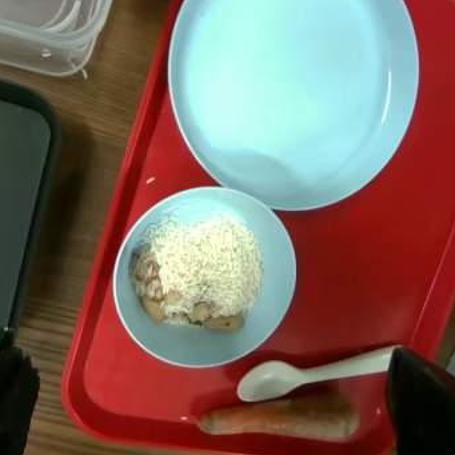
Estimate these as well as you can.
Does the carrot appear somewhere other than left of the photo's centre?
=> yes
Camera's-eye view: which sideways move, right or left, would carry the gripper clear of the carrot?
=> left
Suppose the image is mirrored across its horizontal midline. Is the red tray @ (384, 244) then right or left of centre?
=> right
